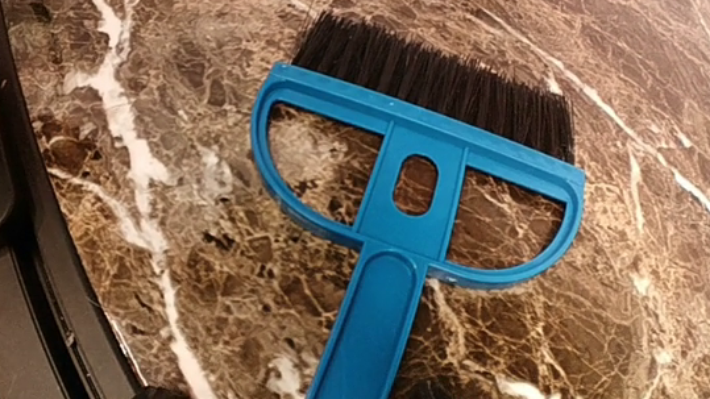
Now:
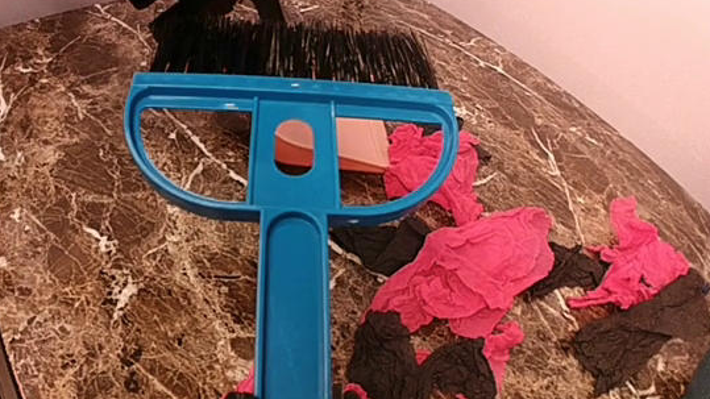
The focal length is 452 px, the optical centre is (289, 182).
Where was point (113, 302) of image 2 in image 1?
out of view
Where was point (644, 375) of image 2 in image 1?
out of view
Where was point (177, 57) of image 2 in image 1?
moved
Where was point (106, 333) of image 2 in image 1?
out of view
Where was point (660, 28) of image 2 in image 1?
out of view
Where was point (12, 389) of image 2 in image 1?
out of view
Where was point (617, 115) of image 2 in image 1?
out of view
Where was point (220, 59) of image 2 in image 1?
moved
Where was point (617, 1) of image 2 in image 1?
out of view
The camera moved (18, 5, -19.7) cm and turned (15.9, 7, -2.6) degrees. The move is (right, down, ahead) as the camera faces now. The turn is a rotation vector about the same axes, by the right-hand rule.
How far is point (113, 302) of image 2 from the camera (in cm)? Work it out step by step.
Match in image 1: out of view, so can't triangulate
Depth ≈ 25.0 cm
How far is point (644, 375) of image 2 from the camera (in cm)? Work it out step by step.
Match in image 1: out of view, so can't triangulate
Depth ≈ 24.9 cm
